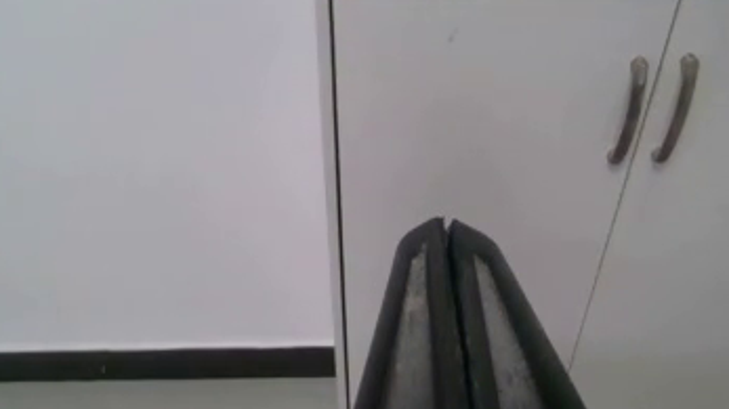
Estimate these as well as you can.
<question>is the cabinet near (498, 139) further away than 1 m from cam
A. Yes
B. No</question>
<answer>B</answer>
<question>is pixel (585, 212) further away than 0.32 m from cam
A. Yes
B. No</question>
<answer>A</answer>
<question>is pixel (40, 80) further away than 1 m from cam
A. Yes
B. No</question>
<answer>B</answer>
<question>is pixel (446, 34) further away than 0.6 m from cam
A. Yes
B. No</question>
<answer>B</answer>
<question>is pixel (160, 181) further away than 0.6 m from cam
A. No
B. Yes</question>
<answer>B</answer>
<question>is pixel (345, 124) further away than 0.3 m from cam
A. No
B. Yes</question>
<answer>B</answer>
